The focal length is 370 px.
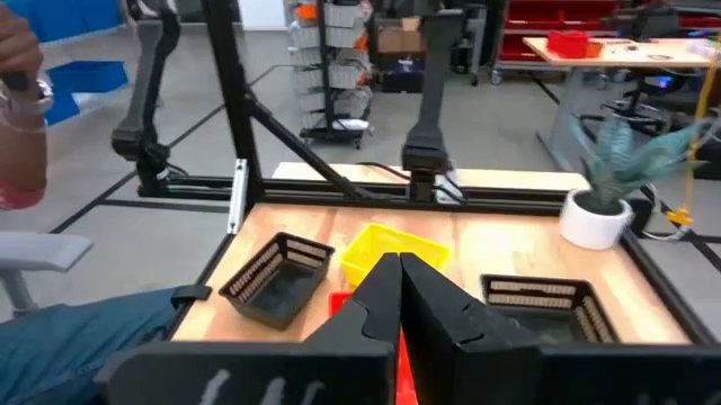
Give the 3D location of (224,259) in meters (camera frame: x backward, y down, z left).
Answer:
(-0.651, 0.096, 0.243)

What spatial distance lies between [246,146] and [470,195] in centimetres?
47.0

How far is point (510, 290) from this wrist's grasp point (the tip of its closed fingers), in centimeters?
48.2

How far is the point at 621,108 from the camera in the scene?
9.991ft

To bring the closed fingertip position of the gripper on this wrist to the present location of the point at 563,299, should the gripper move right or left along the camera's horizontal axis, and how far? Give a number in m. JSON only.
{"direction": "right", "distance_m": 0.284}

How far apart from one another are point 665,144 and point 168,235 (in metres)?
2.15

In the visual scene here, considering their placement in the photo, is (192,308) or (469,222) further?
(469,222)

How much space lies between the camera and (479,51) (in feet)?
12.89

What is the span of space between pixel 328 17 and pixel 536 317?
7.786ft

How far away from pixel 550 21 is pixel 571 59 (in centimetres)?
200.9

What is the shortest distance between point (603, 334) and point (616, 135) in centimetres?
33.6

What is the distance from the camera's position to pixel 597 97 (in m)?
3.50

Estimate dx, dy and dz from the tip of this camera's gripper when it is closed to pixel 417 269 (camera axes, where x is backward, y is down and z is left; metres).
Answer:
(0.018, -0.003, -0.003)

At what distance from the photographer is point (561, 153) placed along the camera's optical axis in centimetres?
265.9

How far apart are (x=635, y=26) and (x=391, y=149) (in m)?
1.84

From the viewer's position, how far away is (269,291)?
583 mm

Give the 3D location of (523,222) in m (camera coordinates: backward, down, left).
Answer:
(-0.714, 0.033, -0.318)

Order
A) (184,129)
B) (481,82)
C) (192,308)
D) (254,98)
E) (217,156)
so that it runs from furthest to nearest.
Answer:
(481,82) → (184,129) → (217,156) → (254,98) → (192,308)

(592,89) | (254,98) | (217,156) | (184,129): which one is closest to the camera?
(254,98)

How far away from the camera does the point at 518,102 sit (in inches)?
141.59

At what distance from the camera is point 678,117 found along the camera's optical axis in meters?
2.92

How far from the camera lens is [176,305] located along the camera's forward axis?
0.57m

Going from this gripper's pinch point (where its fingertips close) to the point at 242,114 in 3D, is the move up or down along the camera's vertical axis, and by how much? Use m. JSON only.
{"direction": "up", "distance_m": 0.190}

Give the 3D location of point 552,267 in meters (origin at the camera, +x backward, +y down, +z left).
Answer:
(-0.613, 0.105, -0.324)

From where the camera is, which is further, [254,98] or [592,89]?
[592,89]

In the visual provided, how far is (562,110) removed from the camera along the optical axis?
8.648 ft

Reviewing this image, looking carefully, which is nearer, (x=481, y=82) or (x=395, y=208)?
(x=395, y=208)
